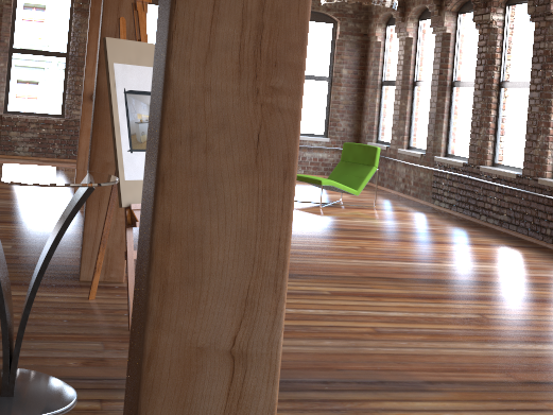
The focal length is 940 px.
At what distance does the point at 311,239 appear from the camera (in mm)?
8989

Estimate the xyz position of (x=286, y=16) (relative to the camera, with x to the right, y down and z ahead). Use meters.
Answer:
(0.02, -0.40, 1.92)

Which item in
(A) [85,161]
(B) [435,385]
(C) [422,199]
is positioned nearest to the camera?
(B) [435,385]

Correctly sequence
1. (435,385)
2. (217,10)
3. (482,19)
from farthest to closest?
(482,19), (435,385), (217,10)

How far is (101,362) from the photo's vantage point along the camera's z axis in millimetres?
4563

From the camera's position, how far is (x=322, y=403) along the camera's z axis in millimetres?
4213

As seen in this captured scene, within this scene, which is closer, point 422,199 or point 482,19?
point 482,19

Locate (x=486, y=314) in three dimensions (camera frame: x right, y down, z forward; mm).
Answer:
(1385, 700, 6284)

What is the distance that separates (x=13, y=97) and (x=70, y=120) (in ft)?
3.20

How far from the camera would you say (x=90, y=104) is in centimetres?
1046

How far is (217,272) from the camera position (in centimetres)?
196

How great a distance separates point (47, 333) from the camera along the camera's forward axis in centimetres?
498

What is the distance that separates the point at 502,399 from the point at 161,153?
3.04 meters

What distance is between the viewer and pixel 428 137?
13.2m

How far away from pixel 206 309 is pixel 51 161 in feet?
44.1

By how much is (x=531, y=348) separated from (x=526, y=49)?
6085mm

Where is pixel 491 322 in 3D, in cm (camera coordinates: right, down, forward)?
(137, 72, 608)

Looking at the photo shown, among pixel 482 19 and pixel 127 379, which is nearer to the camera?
pixel 127 379

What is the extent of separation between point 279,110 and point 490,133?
388 inches

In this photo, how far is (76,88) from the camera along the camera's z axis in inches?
594

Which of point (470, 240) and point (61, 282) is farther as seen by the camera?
point (470, 240)

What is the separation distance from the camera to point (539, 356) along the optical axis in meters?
5.32

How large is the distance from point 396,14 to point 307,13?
41.8 feet
